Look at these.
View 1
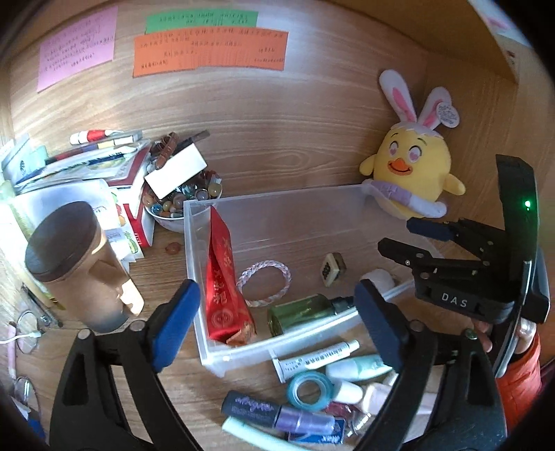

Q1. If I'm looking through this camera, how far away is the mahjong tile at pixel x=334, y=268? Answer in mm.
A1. Somewhere near 220 millimeters.

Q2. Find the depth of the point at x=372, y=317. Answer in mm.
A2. The depth is 87 millimeters.

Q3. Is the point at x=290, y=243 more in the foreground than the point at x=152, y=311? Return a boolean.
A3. False

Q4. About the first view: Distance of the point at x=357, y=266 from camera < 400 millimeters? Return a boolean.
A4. True

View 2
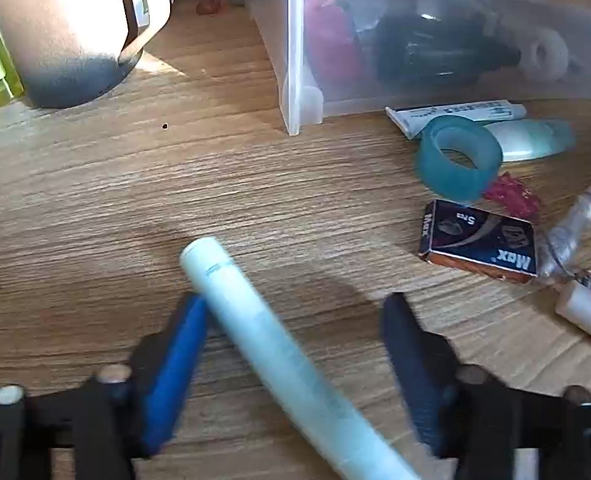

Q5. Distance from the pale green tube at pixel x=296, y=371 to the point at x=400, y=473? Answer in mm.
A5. Somewhere around 43 millimeters.

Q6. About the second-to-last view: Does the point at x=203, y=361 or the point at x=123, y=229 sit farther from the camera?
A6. The point at x=123, y=229 lies farther out.

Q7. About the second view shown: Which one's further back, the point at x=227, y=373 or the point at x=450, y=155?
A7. The point at x=450, y=155, by depth.

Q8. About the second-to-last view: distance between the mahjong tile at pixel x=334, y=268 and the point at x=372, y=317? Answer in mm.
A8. That's roughly 134 millimeters.

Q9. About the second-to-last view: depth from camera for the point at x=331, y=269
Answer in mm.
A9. Roughly 224 millimeters.

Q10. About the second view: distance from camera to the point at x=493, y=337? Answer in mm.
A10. It's roughly 123 millimeters from the lens.

